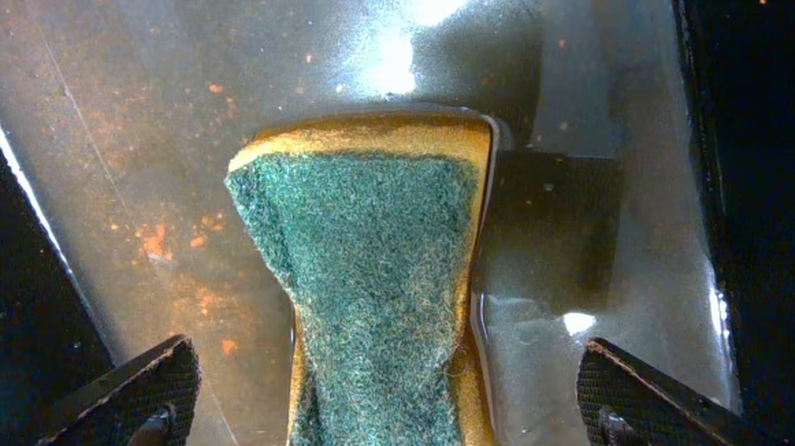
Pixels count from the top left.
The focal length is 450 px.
Figure out the distance from the fingertips to the green-topped sponge at pixel (x=378, y=255). Report lengths in centimetres.

The gap is 2.4 cm.

